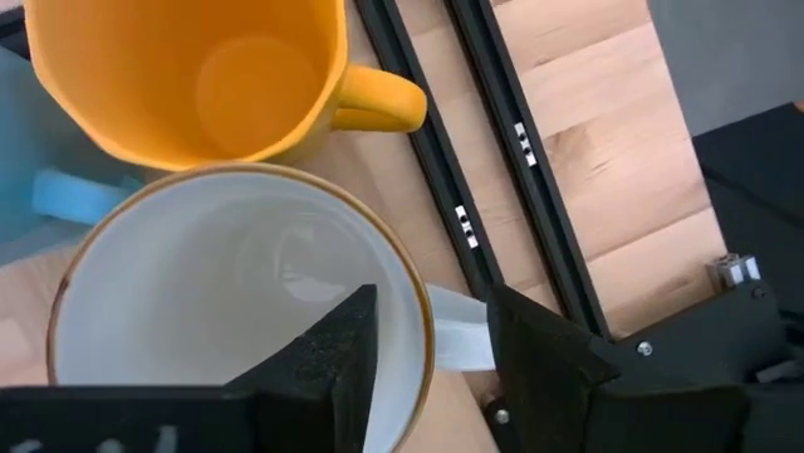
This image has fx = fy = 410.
The black frame bar @ [475, 24] lies ahead of the gripper tips, along the gripper axis, by 0.18 m.
Measured in the wrist cam image, the black frame bar @ [475, 24]'s vertical distance from the end effector's aim line is 0.09 m up.
Laterally, the light blue mug @ [65, 183] lies away from the gripper tips by 0.12 m to the left.
Ignoring sideways offset, the orange-yellow mug @ [196, 82] is ahead of the fingertips along the approach axis by 0.11 m.
The light blue mug @ [65, 183] appears at a camera distance of 0.13 m.
Lining my fingers up with the black frame bar @ [475, 24] takes a sideways move of 0.04 m to the right.
Seen from the wrist camera, the orange-yellow mug @ [196, 82] is offset from the fingertips by 0.11 m to the left.
